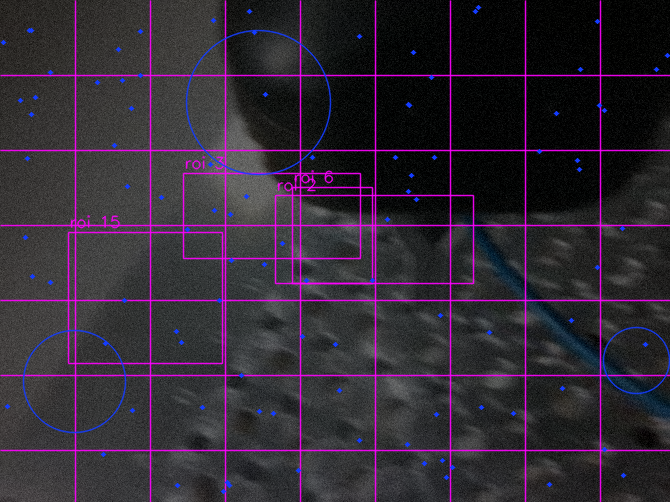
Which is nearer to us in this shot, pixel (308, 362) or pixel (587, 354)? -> pixel (587, 354)
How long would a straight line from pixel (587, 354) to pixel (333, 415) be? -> about 3 in
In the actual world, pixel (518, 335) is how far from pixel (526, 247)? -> about 1 in
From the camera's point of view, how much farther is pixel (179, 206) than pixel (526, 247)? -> about 2 in
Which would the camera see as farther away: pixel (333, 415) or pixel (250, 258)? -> pixel (250, 258)
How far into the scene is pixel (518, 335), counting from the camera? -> about 7 in
